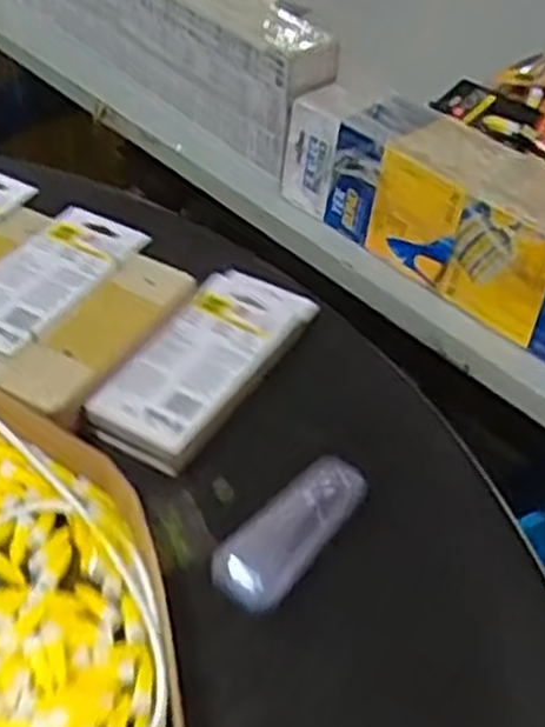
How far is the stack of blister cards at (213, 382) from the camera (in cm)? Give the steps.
Endpoints: (269, 283), (122, 453)
True size ≈ 15.2 cm
Apparent size = √((269 − 122)² + (453 − 283)²) = 225 px
Focal length ≈ 920 px
Depth = focal length × true size / apparent size = 920 × 15.2 / 225 = 62.2 cm
